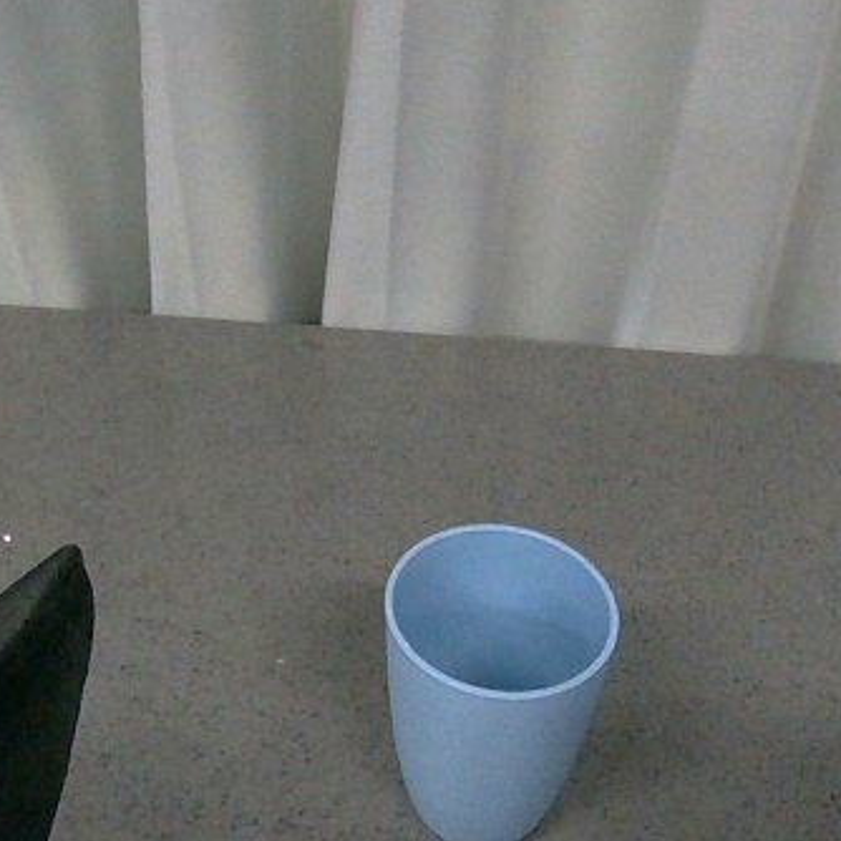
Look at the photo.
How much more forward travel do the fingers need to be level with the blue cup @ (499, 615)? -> 209 mm
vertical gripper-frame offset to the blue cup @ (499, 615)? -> down 203 mm
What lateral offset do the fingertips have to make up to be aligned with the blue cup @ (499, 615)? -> right 29 mm
